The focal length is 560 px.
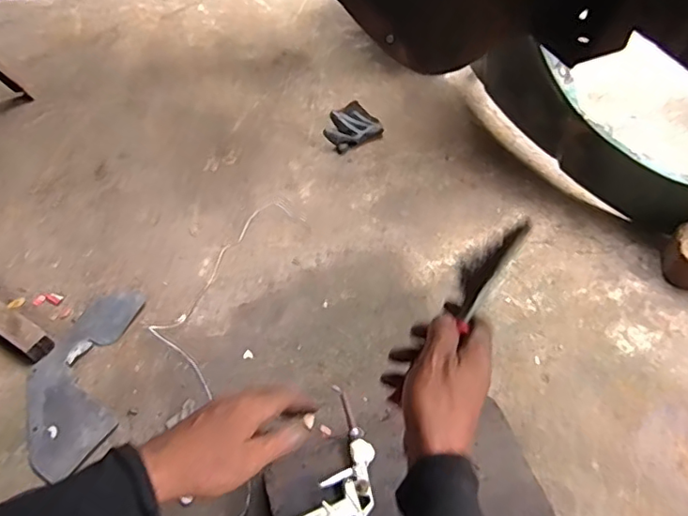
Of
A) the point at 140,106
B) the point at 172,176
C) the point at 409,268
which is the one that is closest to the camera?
the point at 409,268

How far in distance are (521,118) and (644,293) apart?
0.431 metres

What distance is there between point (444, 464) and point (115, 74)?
1305 millimetres

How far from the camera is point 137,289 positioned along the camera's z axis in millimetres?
1001

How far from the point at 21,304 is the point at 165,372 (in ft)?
0.980

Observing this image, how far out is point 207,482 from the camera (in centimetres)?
40.6

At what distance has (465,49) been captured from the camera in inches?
20.01

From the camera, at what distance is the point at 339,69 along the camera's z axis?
4.486ft

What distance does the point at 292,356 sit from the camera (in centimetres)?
94.5

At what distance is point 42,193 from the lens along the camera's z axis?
1.120 m

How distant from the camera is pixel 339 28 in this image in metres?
1.450

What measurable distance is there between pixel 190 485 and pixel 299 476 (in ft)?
1.187

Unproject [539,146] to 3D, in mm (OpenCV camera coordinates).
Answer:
(410, -234, 1210)

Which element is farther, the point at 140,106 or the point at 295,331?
the point at 140,106

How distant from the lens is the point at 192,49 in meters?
1.422

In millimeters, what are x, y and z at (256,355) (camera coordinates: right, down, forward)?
(-147, 164, 943)

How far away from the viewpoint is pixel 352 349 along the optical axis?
0.957m

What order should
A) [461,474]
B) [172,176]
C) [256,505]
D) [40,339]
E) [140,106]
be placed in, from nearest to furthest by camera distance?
[461,474]
[256,505]
[40,339]
[172,176]
[140,106]

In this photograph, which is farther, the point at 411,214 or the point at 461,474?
the point at 411,214

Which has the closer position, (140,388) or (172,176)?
(140,388)

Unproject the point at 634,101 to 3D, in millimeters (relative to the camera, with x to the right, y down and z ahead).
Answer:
(662, -357, 1325)

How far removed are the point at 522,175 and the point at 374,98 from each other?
1.242ft

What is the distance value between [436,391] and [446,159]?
2.875 feet
